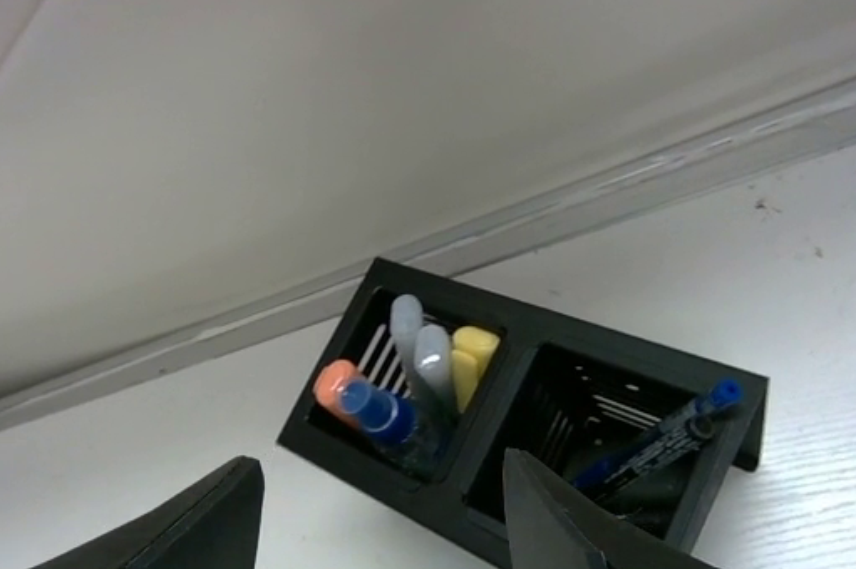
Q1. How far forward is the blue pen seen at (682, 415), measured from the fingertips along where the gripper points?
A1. 6.4 cm more.

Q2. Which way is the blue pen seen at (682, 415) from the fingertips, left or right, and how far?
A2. About 10.7 cm right, I think.

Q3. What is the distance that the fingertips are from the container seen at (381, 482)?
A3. Looks like 14.0 cm.

